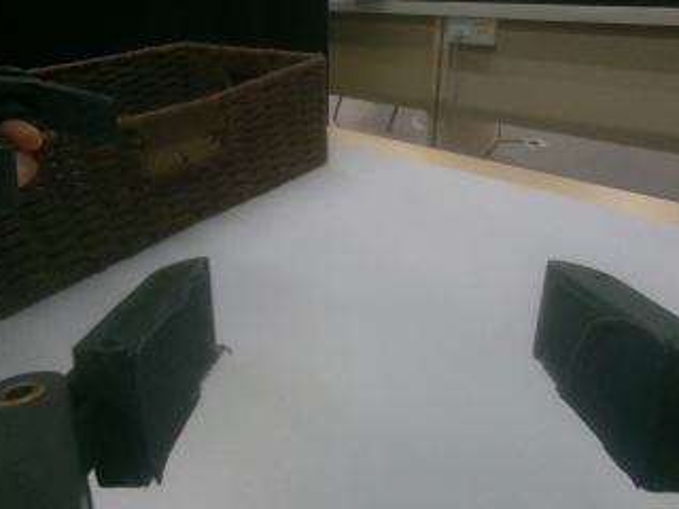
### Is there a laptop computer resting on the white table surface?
No, there is not.

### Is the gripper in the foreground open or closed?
It is open.

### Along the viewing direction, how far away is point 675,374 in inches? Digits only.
2.6

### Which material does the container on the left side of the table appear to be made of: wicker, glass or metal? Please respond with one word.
Wicker

